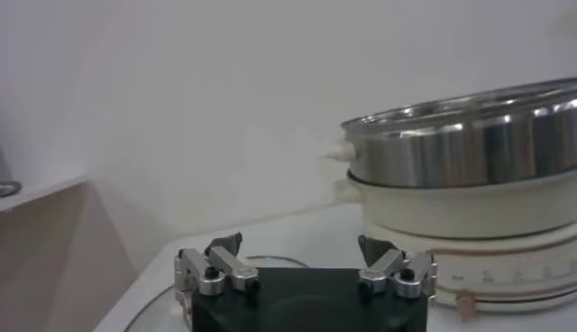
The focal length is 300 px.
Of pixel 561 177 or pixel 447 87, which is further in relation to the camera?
pixel 447 87

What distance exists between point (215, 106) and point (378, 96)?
0.387 meters

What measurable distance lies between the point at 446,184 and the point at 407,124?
0.073 metres

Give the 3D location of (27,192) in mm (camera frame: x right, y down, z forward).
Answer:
(-522, 43, 588)

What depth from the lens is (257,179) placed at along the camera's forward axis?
0.742m

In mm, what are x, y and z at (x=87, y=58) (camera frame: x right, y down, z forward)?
(-465, -260, 682)

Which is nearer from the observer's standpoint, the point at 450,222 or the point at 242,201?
the point at 450,222

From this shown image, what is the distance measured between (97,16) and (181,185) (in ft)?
1.391

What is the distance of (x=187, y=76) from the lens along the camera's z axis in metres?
0.692

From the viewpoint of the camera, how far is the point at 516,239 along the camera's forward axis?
296 mm

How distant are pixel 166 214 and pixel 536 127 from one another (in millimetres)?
742

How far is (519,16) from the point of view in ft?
2.247

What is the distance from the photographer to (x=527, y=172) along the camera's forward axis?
0.888 feet

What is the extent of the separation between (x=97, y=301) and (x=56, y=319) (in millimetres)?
130

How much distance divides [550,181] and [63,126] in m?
0.909

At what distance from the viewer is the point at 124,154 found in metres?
0.727

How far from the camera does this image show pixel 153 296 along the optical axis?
501mm

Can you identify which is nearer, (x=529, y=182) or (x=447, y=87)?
(x=529, y=182)

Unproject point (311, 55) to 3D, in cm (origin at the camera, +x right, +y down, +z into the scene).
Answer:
(5.3, -26.6, 68.6)

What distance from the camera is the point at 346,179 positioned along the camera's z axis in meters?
0.440

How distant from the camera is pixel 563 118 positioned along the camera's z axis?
260 millimetres

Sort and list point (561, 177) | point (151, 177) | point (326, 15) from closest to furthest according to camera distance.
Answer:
1. point (561, 177)
2. point (326, 15)
3. point (151, 177)

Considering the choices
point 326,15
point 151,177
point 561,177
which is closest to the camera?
point 561,177
